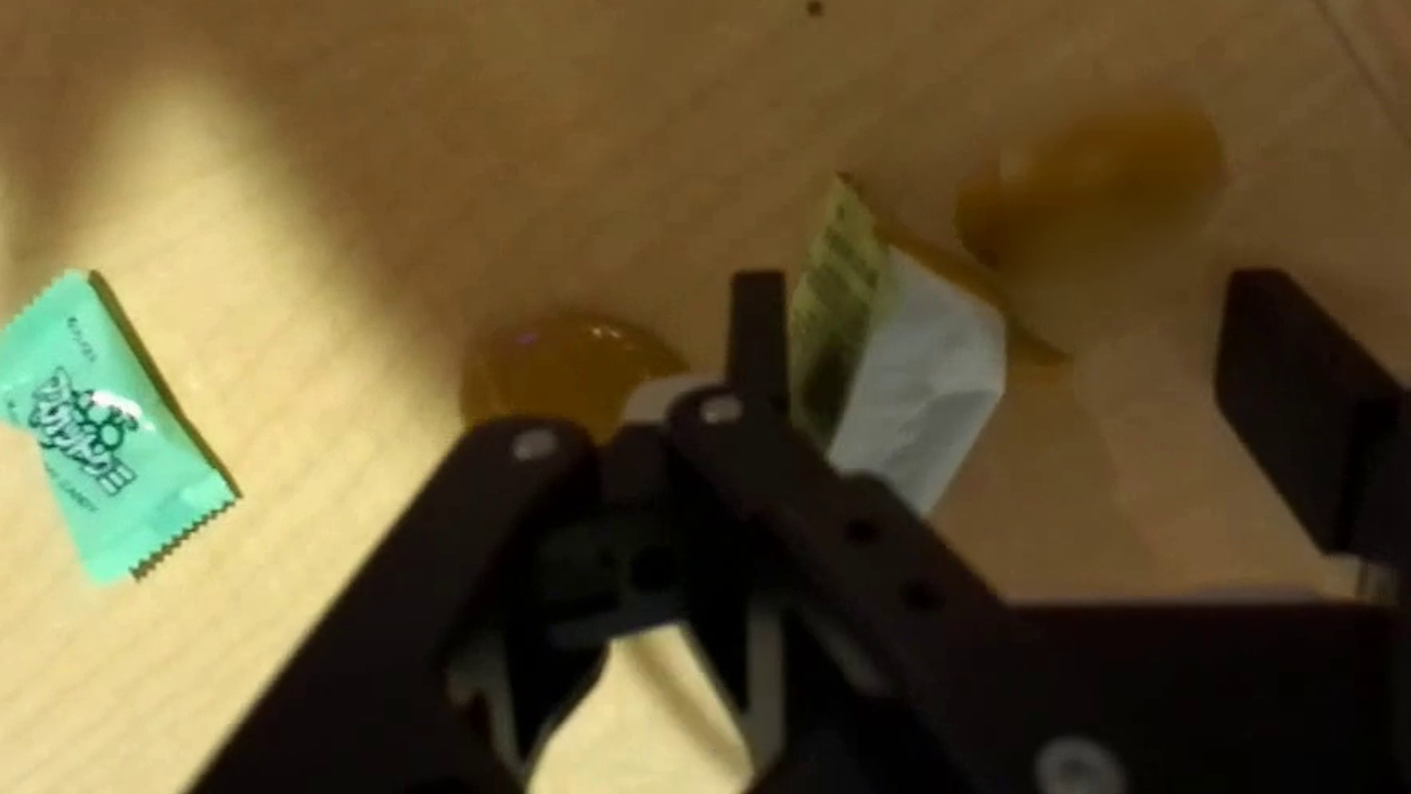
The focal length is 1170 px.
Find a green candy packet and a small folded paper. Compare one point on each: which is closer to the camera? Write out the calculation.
Green candy packet: pixel (96, 427), depth ≈ 23.2 cm
Small folded paper: pixel (929, 371), depth ≈ 16.1 cm
Depths: 16.1 < 23.2
Closer: small folded paper
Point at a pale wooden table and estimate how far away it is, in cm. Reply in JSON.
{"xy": [537, 35], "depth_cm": 20.4}
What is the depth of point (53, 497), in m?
0.24
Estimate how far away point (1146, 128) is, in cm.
16.9
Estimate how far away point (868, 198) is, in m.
0.19
